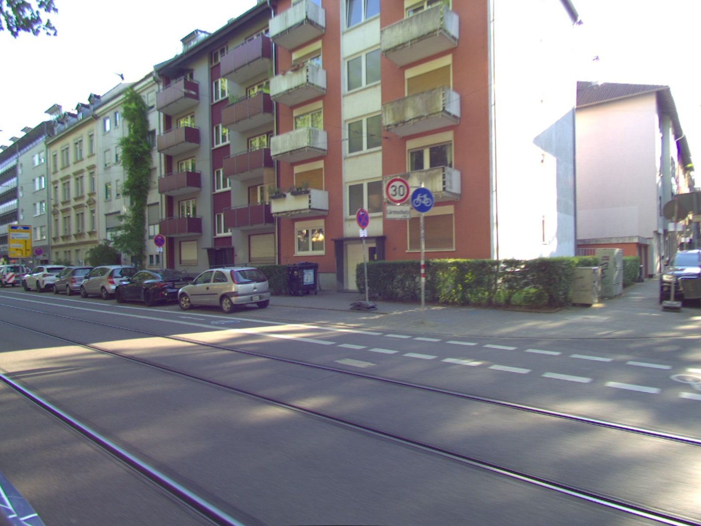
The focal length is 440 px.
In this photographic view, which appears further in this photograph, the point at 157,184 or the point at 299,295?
the point at 157,184

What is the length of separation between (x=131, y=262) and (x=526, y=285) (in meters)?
31.0

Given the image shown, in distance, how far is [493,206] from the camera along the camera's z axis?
1558 centimetres

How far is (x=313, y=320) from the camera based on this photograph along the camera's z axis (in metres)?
12.1

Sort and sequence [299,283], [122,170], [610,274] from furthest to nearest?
1. [122,170]
2. [299,283]
3. [610,274]

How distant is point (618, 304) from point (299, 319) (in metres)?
10.1

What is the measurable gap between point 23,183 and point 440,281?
59288 millimetres

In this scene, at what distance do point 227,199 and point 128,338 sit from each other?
1804 centimetres

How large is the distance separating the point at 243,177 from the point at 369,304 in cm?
1195

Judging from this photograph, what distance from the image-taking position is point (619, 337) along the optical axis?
8453mm

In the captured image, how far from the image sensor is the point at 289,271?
18029 millimetres

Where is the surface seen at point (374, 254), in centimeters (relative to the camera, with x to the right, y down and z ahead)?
(115, -43, 2125)

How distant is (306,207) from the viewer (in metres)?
19.4

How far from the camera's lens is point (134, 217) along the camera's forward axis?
1249 inches

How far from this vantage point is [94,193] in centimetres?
3841

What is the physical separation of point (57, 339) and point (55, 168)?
45.6 metres

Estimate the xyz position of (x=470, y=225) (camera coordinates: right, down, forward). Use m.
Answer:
(4.31, -1.29, 15.85)

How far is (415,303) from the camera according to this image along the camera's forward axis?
14191 millimetres

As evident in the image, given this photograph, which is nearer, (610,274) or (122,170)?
(610,274)

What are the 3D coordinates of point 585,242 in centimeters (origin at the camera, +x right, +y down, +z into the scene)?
(1392, -119, 2627)

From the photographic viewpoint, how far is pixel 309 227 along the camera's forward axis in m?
21.1

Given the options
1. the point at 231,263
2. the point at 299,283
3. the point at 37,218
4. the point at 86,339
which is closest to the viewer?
the point at 86,339

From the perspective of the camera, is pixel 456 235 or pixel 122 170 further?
pixel 122 170
